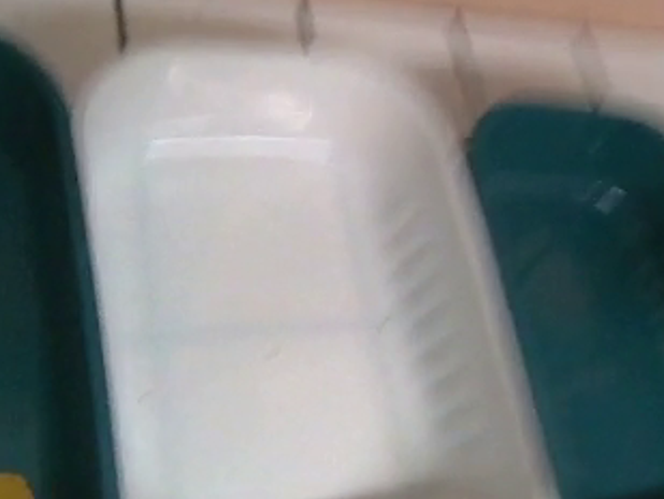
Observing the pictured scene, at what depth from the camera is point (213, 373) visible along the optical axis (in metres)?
0.369

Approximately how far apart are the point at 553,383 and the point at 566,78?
0.702 ft

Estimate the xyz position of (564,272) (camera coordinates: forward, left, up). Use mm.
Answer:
(451, -126, -12)

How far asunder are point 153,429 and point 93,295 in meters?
0.080

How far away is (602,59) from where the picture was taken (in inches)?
21.75

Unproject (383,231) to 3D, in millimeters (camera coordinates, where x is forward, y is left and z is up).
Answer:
(416, -26, 9)

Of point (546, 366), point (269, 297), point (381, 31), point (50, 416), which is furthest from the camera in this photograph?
point (381, 31)

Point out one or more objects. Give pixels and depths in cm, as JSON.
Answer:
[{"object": "white tub", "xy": [299, 336], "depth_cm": 38.9}]

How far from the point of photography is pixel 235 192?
408 mm

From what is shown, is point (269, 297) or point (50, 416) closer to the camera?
point (50, 416)

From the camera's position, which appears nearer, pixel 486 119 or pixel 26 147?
pixel 26 147

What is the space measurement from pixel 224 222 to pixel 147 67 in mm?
80

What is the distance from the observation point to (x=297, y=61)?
381 millimetres

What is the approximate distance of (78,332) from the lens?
11.66 inches

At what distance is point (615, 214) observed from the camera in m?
0.481

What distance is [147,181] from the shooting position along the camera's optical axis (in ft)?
1.300

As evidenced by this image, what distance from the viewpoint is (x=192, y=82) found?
0.375 metres
